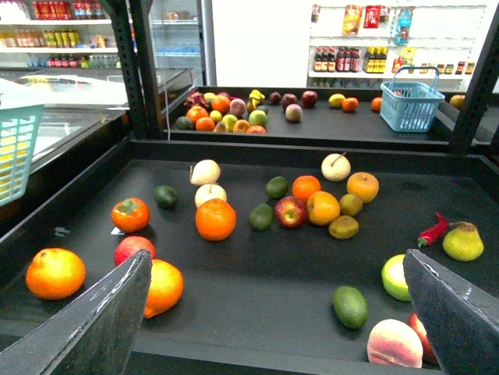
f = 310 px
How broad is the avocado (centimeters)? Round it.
~6 centimeters
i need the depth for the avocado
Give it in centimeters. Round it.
~52 centimeters
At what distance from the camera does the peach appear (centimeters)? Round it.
~44 centimeters
